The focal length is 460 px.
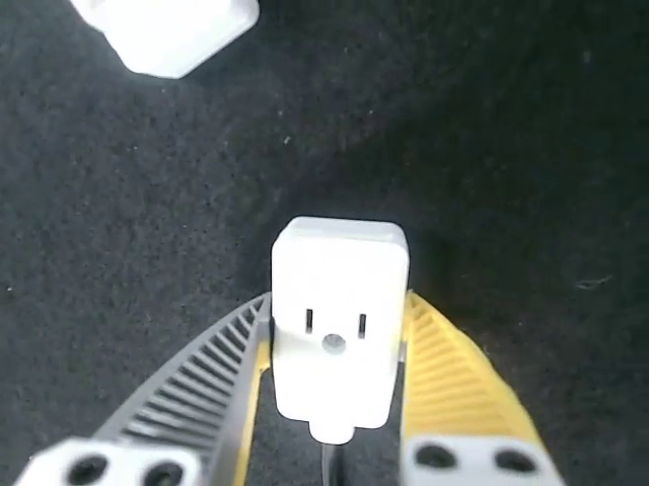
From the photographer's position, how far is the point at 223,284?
115mm

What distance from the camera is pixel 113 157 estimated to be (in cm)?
11.1

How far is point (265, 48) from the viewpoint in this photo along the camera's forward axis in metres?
0.098

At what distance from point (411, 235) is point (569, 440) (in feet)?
0.207

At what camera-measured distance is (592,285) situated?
0.326 ft

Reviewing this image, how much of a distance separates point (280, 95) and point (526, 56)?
0.164ft

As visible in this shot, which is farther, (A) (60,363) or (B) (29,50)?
(A) (60,363)

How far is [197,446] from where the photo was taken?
7.9cm

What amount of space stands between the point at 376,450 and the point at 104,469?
71mm

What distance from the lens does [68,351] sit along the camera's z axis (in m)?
0.129

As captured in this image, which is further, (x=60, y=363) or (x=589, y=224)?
(x=60, y=363)

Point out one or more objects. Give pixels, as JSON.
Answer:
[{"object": "white outlet socket", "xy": [337, 267]}]

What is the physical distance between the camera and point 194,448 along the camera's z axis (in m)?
0.079

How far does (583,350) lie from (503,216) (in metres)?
0.036

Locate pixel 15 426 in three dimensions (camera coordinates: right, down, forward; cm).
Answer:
(-9.2, 5.8, 14.1)

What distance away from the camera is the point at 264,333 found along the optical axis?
10.6 cm

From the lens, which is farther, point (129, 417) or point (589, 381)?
point (589, 381)

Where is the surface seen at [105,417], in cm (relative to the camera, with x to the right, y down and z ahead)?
(-6.0, 5.2, 13.4)
